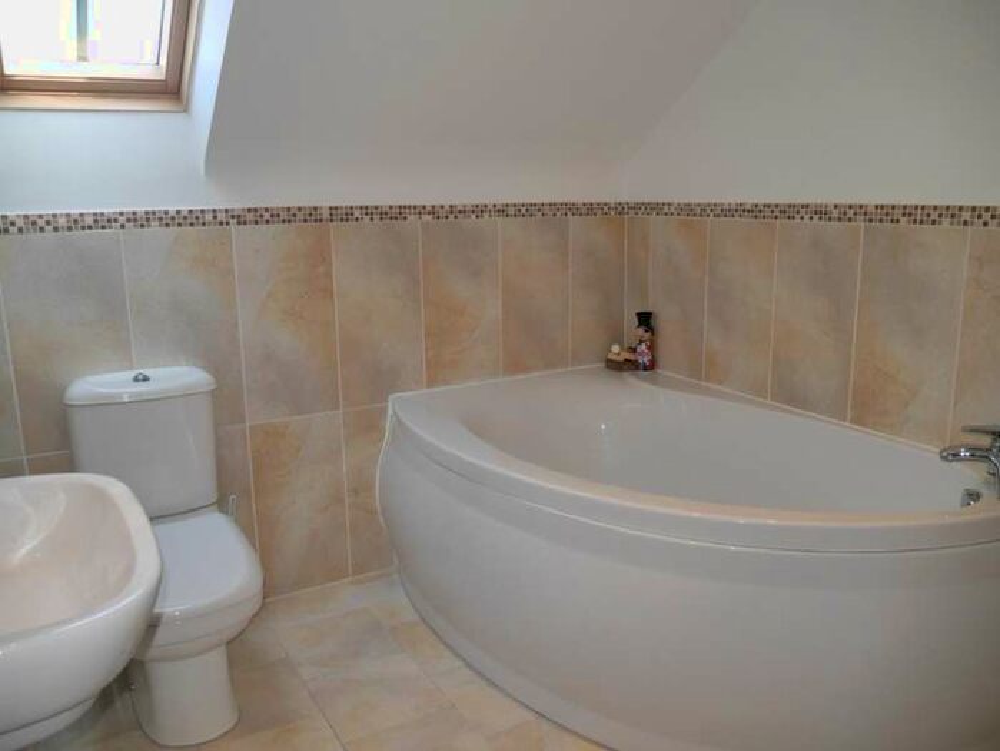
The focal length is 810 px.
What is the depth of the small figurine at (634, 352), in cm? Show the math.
Edge pixels: (642, 310), (642, 371)
Real size ≈ 22.8 cm
Size in the image = 371 - 310 = 61 px
Distance from the camera = focal length * real size / size in the image = 810 * 22.8 / 61 = 302.8 cm
